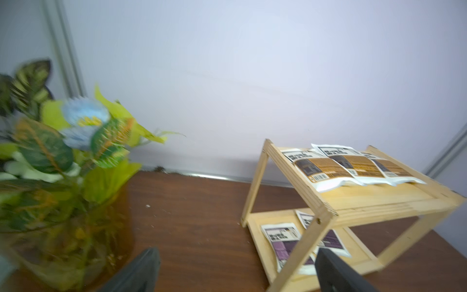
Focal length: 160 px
In the plane perpendicular to the gripper's axis, the tool must move to align with the blurred plant at pixel (63,157) by 201 millimeters to the left and 0 millimeters up.
